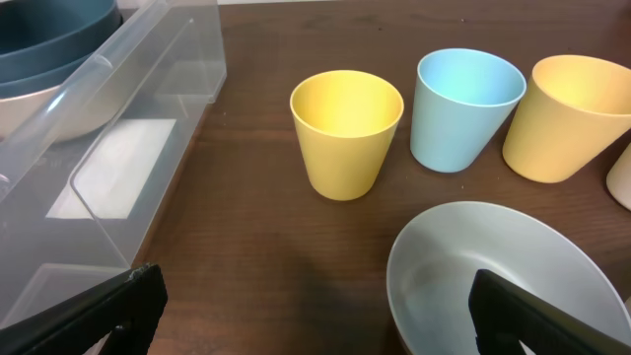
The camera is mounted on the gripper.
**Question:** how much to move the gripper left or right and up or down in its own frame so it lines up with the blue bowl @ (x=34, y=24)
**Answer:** Left by 28.3 cm, up by 7.8 cm.

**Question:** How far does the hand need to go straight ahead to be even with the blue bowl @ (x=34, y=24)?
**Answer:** 28.1 cm.

